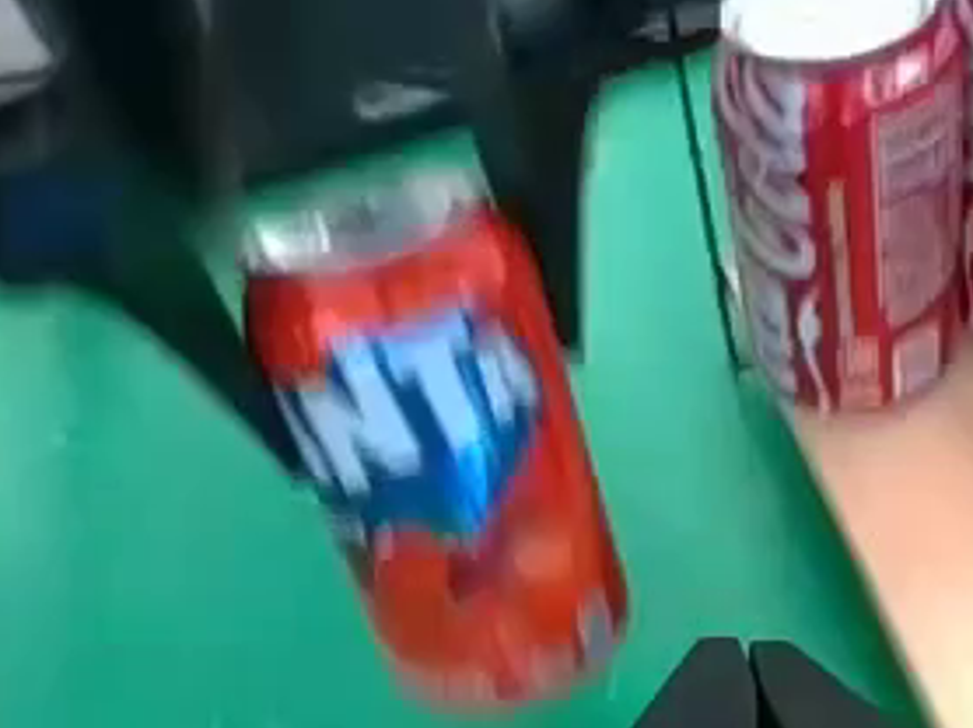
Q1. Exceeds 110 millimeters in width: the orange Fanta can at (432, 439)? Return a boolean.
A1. False

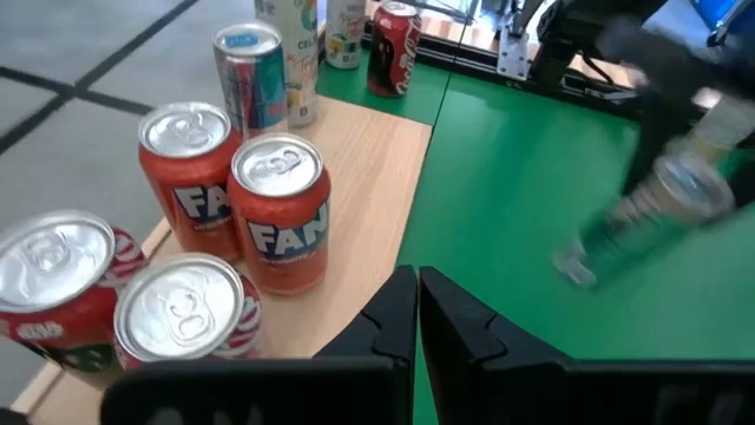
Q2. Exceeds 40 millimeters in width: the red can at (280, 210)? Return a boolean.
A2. True

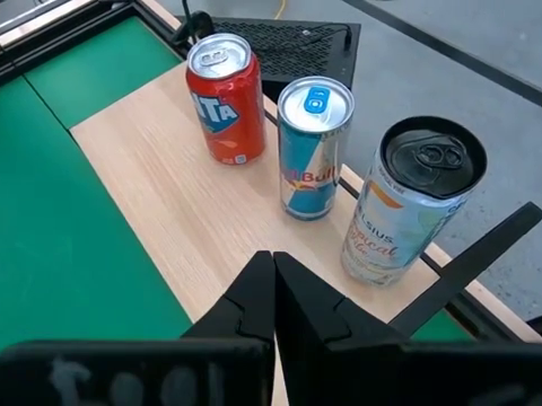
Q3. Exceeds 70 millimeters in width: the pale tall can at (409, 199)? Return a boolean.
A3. False

